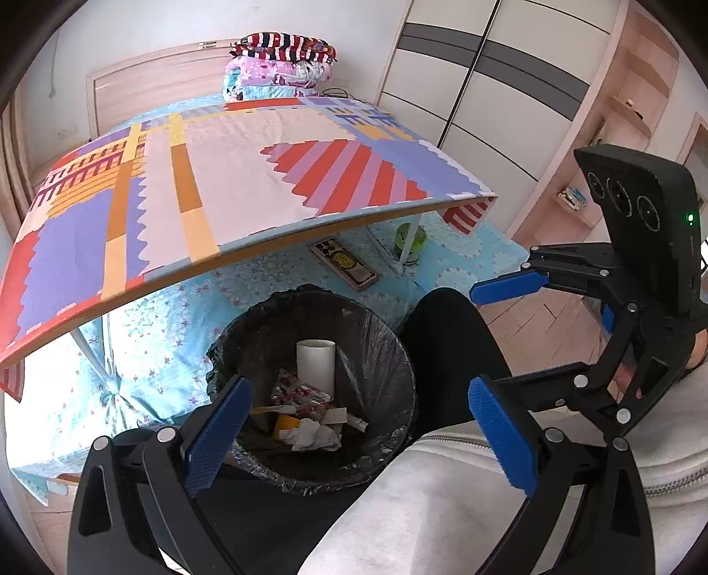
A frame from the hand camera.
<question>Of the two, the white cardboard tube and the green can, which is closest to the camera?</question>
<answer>white cardboard tube</answer>
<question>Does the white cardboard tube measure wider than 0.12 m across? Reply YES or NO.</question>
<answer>NO.</answer>
